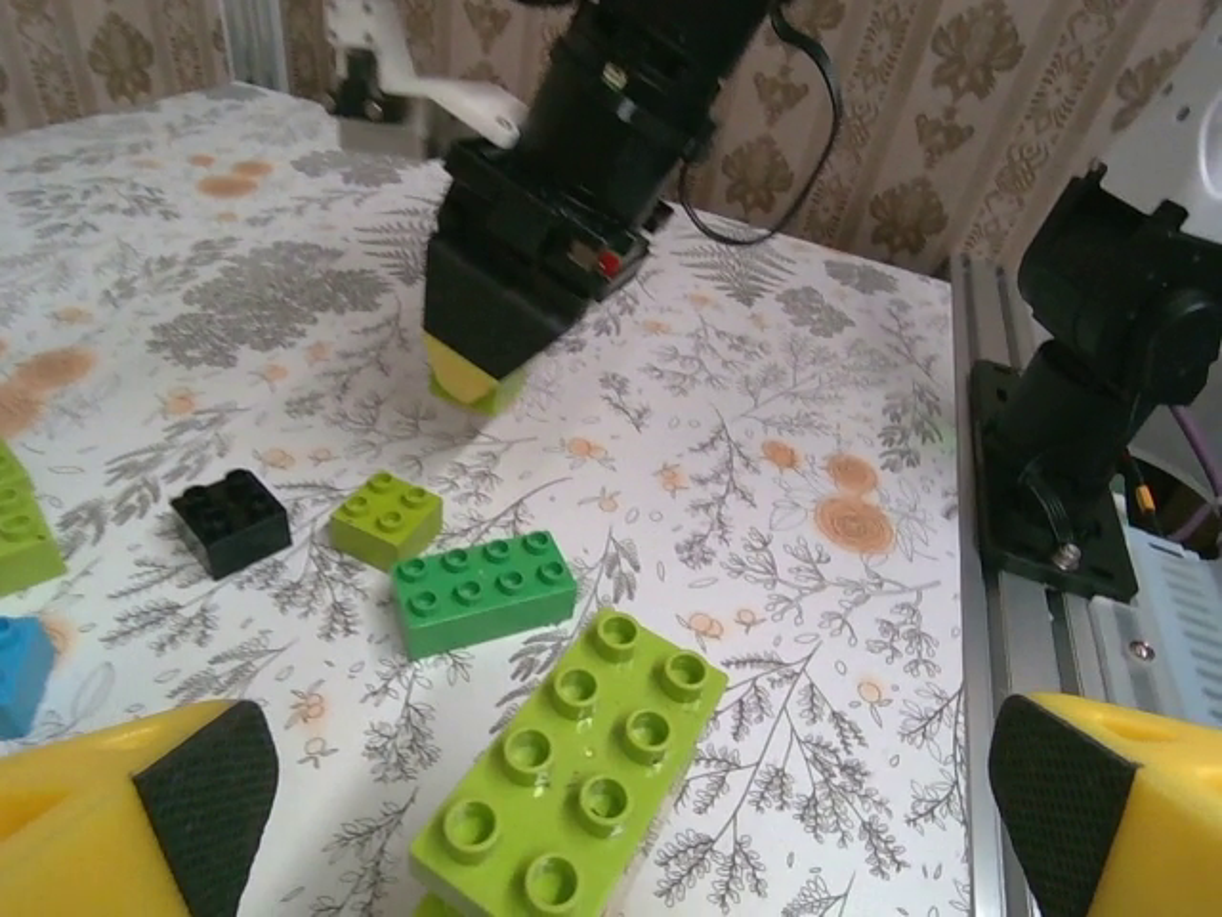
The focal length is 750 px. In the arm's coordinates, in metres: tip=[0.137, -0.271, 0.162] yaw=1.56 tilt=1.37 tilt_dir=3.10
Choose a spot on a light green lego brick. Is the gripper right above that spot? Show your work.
Light green lego brick: at (388, 520)
Going straight down, the gripper lands at: (595, 877)
Gap right in the picture ≈ -0.076 m
Gap up in the picture ≈ 0.162 m
Picture right, in the arm's axes = (cos(yaw), sin(yaw)) = (cos(1.56), sin(1.56)) = (0.011, 1.000)
Picture up, in the arm's axes = (-sin(yaw), cos(yaw)) = (-1.000, 0.011)
Move = gap right × picture right + gap up × picture up = -0.076 × (0.011, 1.000) + 0.162 × (-1.000, 0.011) = (-0.163, -0.074) m
Goal = tip + move = (0.137, -0.271) + (-0.163, -0.074) = (-0.026, -0.345) m
Distance to move = √((-0.163)² + (-0.074)²) = 0.179 m
Lined up (within 0.02 m)? 0.179 ≥ 0.02, so no
